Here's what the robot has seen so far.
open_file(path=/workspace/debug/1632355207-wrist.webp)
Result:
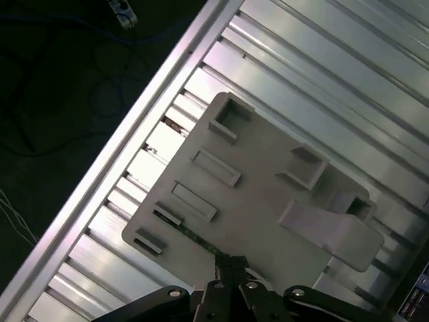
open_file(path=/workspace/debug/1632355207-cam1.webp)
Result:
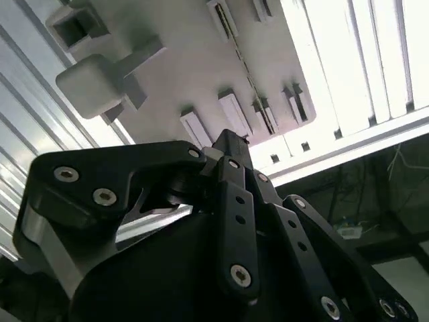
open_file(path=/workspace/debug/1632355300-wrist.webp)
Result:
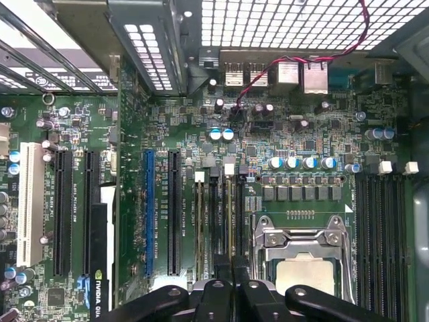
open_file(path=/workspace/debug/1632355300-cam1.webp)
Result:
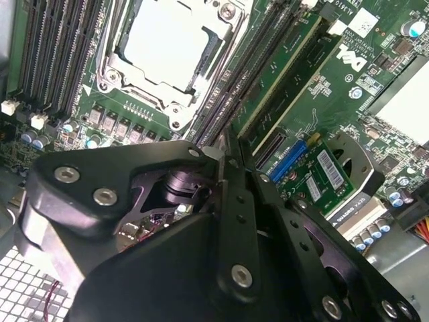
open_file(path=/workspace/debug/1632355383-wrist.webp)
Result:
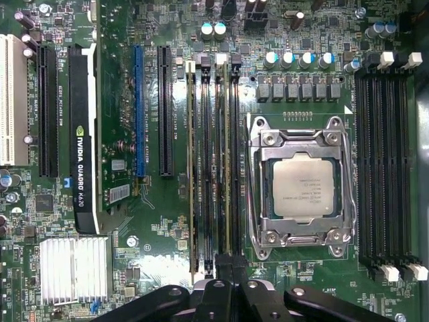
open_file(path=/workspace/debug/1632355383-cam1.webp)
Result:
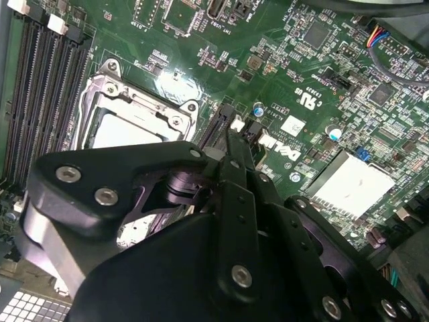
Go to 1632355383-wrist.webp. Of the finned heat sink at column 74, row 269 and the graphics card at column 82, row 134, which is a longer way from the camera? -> the finned heat sink
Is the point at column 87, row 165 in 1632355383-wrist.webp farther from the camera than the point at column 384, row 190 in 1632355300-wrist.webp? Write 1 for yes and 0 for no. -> 0
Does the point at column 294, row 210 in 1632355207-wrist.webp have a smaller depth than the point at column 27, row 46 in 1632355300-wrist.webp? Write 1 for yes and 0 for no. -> 0
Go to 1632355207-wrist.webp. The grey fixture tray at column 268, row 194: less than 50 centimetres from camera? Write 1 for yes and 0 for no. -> 1
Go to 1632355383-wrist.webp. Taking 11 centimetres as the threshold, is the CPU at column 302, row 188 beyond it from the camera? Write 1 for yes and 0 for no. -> 1
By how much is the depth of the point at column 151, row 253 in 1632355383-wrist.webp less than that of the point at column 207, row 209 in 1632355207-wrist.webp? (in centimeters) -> 10.5 centimetres
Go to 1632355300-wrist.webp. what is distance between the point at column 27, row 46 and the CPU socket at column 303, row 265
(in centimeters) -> 21.7 centimetres
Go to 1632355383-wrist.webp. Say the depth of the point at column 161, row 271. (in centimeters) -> 18.9 centimetres
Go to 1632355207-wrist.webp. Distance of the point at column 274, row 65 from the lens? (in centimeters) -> 32.2 centimetres
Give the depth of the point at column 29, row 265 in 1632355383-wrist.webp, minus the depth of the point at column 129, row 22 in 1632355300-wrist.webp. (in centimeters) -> 7.9 centimetres
